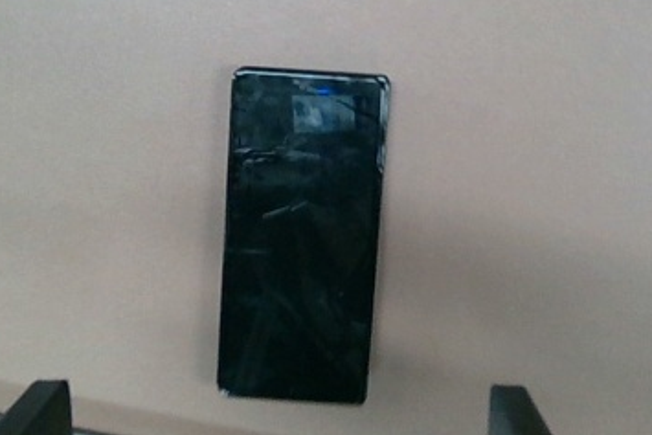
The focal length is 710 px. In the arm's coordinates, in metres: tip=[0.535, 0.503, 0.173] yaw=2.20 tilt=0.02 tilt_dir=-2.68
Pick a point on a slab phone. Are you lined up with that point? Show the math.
Slab phone: pixel (303, 234)
Where the gripper would land: (305, 239)
Error right in the image ≈ -0.001 m
Error up in the image ≈ 0.002 m
Image right, in the arm's axes = (cos(yaw), sin(yaw)) = (cos(2.20), sin(2.20)) = (-0.589, 0.808)
Image up, in the arm's axes = (-sin(yaw), cos(yaw)) = (-0.808, -0.589)
Move = error right × image right + error up × image up = -0.001 × (-0.589, 0.808) + 0.002 × (-0.808, -0.589) = (-0.001, -0.002) m
Goal = tip + move = (0.535, 0.503) + (-0.001, -0.002) = (0.534, 0.501) m
Length of the move = √((-0.001)² + (-0.002)²) = 0.002 m
Lined up (within 0.02 m)? 0.002 < 0.02, so yes
